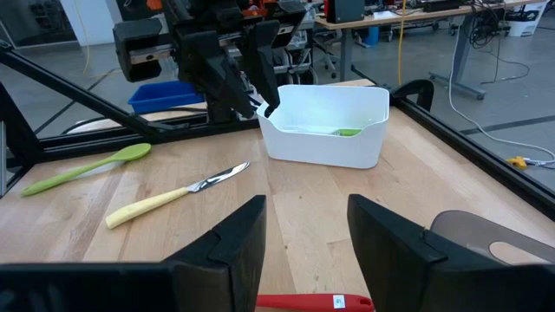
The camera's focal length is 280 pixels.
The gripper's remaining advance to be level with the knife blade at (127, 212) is 226 mm.
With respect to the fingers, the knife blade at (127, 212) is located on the left.
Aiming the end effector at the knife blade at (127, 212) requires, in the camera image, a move down.
